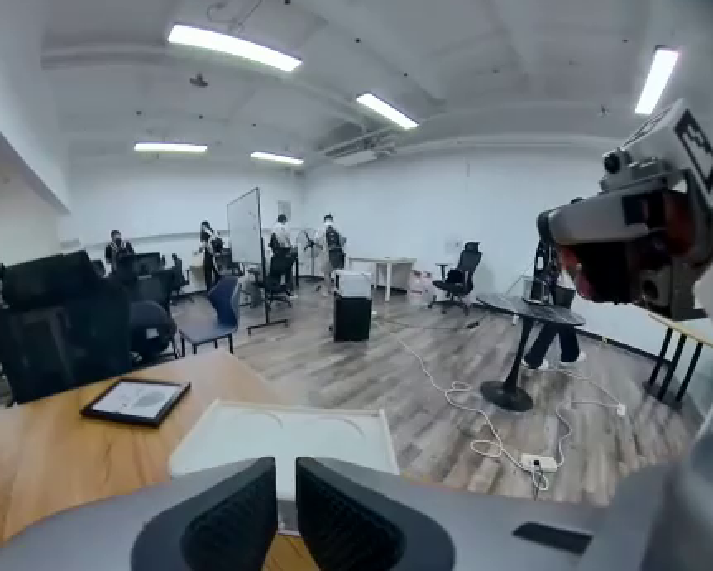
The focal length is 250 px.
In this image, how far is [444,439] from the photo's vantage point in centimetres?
131.1

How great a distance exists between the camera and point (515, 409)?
5.249ft

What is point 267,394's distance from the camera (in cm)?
44.5

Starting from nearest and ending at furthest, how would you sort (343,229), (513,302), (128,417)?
(128,417), (513,302), (343,229)

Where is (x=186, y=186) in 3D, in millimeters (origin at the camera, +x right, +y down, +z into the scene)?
(-3281, -2194, 4236)

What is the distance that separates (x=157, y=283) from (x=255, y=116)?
12.734 ft

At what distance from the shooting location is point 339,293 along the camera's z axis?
8.660 feet

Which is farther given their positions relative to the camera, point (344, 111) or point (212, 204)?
point (212, 204)

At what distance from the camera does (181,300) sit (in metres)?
4.283

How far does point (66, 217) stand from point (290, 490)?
5.479m

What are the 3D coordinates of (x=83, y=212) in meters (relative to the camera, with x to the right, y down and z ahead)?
(-4.530, -1.595, 2.713)

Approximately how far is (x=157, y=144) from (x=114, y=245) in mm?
1793

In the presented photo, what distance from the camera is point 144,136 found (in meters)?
3.002

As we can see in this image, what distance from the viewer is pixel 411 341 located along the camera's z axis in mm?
2789

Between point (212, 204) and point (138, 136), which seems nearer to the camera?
point (138, 136)

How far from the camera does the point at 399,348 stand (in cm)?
258.7

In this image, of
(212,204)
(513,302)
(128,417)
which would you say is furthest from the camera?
(212,204)

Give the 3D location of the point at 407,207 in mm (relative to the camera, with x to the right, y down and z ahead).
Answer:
(1009, -1501, 4972)

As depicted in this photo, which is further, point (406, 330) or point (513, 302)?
point (406, 330)

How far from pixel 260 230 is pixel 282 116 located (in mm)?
2774

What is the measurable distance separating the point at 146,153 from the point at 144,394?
17.831 feet

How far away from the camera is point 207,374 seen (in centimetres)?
48.5

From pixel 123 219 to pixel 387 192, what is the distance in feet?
16.896
